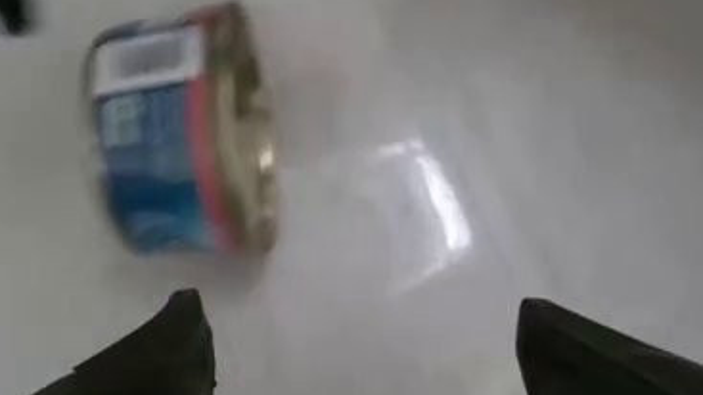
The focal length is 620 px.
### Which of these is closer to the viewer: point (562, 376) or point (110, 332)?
point (562, 376)

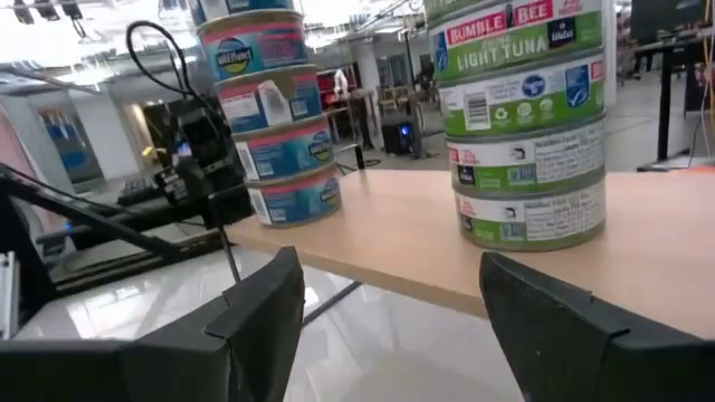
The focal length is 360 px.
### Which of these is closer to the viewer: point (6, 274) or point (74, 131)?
point (6, 274)

